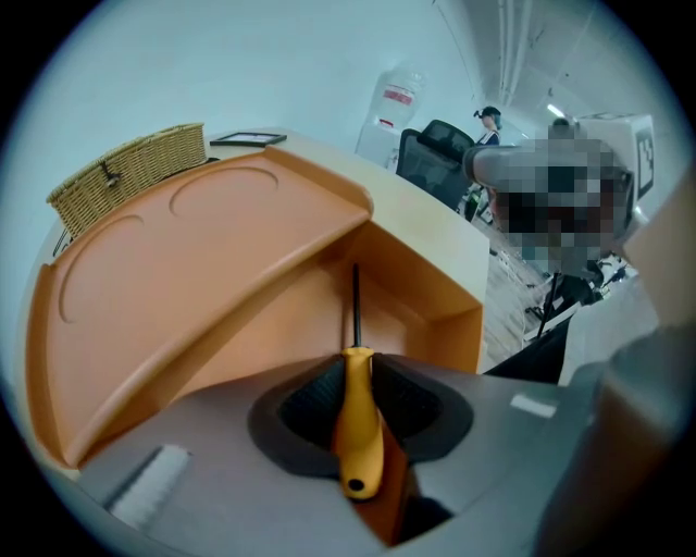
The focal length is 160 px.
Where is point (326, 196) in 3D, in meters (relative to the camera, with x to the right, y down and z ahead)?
(-0.017, -0.060, 0.114)

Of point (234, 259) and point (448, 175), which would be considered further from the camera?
point (448, 175)

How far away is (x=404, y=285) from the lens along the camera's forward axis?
0.450ft

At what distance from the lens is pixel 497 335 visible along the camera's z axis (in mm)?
1138

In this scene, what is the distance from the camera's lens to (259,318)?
0.353 ft

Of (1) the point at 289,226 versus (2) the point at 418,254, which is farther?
(2) the point at 418,254

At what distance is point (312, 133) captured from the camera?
2.412 feet

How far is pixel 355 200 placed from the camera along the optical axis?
0.374ft

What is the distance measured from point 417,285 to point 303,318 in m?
0.094

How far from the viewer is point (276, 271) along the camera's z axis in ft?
0.225

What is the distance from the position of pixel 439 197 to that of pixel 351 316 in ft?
3.345

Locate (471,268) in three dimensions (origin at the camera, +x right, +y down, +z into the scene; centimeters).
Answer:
(20.5, -1.5, 24.0)

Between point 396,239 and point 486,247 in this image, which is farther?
point 486,247

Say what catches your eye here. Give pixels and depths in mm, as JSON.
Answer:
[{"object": "screwdriver", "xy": [356, 419], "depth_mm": 86}]

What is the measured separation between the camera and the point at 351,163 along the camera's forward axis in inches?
15.20

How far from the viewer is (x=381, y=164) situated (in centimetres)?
105.2

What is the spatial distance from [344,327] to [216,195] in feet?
0.440

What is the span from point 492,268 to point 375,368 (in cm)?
257.0
